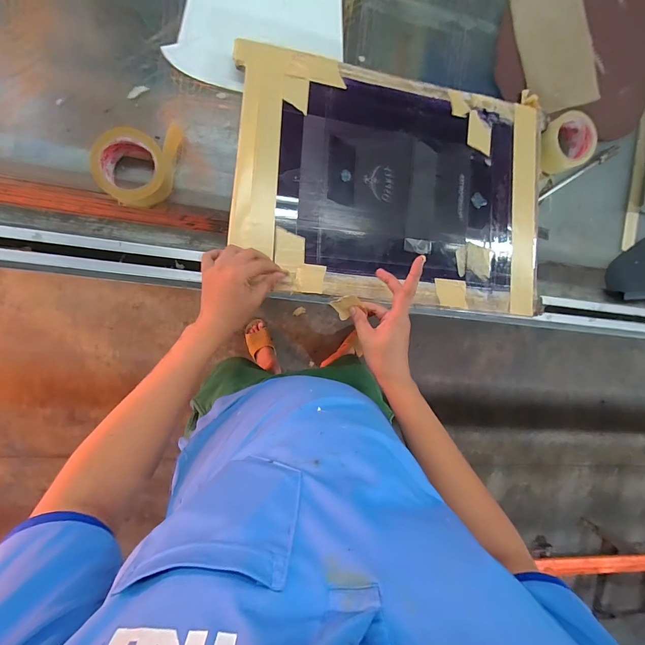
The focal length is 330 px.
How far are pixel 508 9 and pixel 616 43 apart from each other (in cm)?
26.3

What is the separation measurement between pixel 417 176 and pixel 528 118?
0.258m

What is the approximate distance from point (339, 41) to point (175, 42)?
0.270 metres

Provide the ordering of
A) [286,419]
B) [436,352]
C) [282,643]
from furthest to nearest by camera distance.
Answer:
[436,352] → [286,419] → [282,643]

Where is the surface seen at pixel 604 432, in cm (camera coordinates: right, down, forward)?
(137.6, 53.6, 160.7)

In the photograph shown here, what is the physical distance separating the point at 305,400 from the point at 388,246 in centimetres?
31.4

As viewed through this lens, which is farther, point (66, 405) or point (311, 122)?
point (66, 405)

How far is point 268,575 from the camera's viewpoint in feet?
0.618

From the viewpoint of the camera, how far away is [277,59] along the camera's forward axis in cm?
52.4

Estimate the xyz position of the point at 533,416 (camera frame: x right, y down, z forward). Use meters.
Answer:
(1.006, 0.449, 1.571)

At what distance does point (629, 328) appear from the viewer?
70.4 cm

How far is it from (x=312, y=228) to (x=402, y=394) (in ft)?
0.954

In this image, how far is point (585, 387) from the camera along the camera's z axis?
1.625m

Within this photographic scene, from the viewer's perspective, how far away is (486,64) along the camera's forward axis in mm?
613

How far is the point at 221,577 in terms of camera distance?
18.5 centimetres

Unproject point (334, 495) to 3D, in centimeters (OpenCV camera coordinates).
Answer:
(1.0, 13.3, 25.4)

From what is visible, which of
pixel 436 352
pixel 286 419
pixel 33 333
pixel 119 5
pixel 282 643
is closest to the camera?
pixel 282 643

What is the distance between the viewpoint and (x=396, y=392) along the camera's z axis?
0.443 meters

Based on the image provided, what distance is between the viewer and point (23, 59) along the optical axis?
49.4 centimetres

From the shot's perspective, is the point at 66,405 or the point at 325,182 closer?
the point at 325,182

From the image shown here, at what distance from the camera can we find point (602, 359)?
5.356ft

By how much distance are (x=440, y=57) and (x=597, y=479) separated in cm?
201.6

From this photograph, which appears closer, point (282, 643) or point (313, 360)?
point (282, 643)
